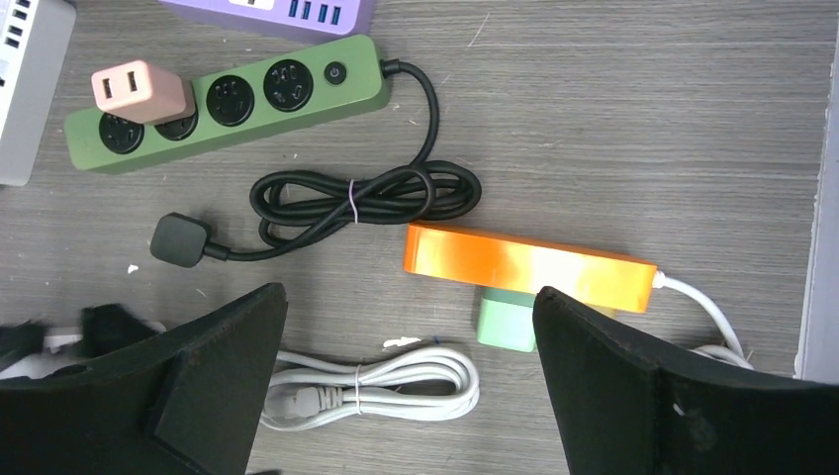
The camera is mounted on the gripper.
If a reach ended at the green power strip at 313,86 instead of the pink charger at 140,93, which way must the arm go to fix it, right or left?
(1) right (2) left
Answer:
(2)
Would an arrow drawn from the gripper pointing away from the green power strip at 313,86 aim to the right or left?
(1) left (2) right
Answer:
(2)
